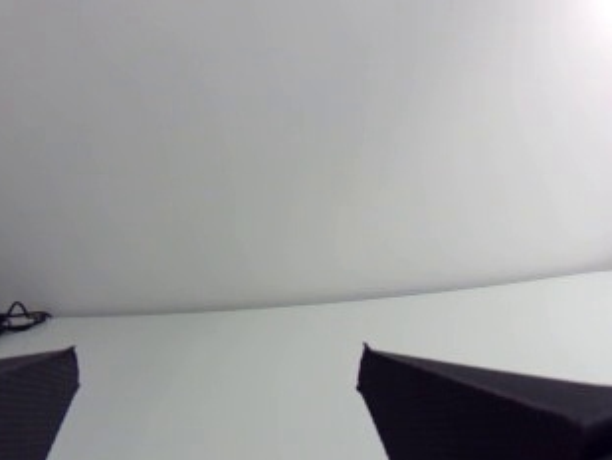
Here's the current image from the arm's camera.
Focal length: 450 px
**Question:** Tell me if the surface at 315,300 is farther away than the surface at 355,344. Write 1 for yes and 0 for no.
**Answer:** 1

**Question:** Tell me if the surface at 280,161 is nearer to the camera than 40 centimeters. Write 1 for yes and 0 for no.
**Answer:** 0

**Question:** The surface at 355,344 to the surface at 464,330, how far? Give it in centimetres.
**Answer:** 17.1

**Question:** What's the distance to the surface at 464,330 from the camera position? Give it in centimetres.
**Answer:** 63.5

**Question:** Is the surface at 551,280 at less than 200 centimeters from the camera? Write 1 for yes and 0 for no.
**Answer:** 1

**Question:** In this picture, how far from the camera is the surface at 458,353? Give it in centimetres.
**Answer:** 55.8

**Question:** Is the surface at 527,155 nearer than 170 centimeters to the camera or not? Write 1 for yes and 0 for no.
**Answer:** 1

**Question:** distance from the surface at 527,155 to the surface at 551,280? Give it in centimetres.
**Answer:** 25.4

